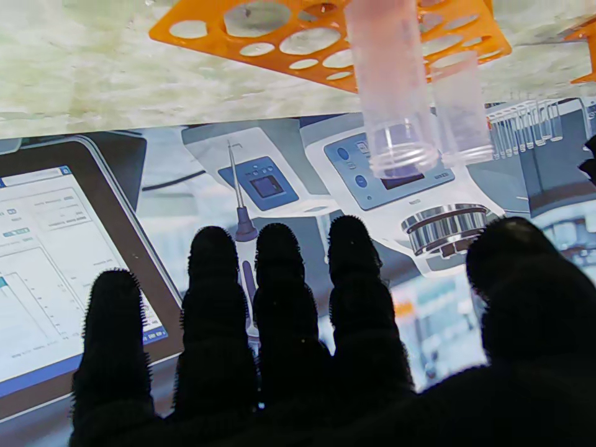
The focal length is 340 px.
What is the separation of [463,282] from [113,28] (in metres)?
0.88

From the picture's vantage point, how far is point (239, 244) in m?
0.60

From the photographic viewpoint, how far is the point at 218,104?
390mm

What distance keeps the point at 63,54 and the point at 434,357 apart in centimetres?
85.4

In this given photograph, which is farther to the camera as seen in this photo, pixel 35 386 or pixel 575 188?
pixel 575 188

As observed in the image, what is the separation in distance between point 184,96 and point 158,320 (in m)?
0.37

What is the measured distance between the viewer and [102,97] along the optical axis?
31.0 cm

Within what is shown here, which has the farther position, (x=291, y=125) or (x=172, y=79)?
(x=291, y=125)

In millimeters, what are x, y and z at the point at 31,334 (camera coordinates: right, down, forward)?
(-381, 159, 472)

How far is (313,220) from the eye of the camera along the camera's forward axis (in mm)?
672

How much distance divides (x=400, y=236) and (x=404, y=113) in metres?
0.66

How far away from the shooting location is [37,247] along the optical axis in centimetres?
48.0

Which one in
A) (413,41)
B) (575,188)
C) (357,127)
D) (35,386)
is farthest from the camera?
(575,188)

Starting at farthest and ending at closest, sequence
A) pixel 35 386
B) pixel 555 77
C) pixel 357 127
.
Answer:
pixel 357 127 → pixel 555 77 → pixel 35 386

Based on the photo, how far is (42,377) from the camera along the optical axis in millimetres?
474

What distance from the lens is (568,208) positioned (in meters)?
1.11

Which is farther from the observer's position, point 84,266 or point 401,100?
point 84,266

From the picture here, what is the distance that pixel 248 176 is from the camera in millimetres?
621

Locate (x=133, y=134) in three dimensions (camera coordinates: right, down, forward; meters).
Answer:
(-0.265, -0.144, 0.540)

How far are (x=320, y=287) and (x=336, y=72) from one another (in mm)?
502

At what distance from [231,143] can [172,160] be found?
108mm

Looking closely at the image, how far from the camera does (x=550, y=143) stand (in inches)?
43.18

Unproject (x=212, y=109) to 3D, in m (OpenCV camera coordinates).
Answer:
(-0.104, -0.137, 0.405)
